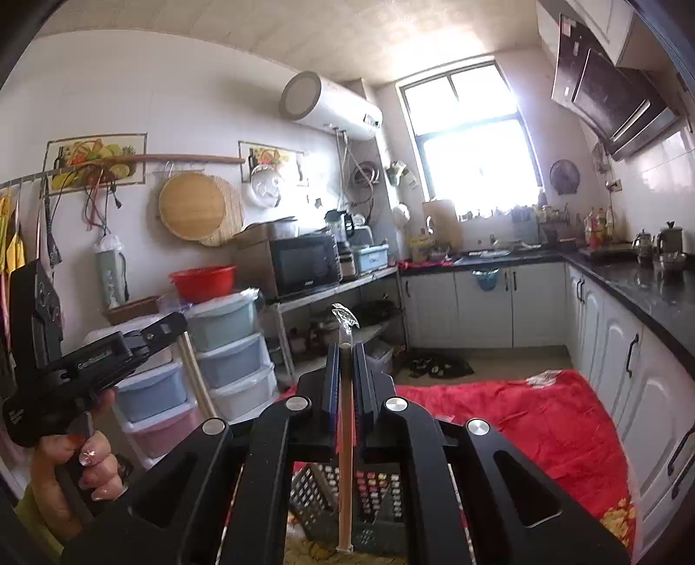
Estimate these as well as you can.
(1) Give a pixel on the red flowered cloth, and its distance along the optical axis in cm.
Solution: x=544, y=430, 33 centimetres
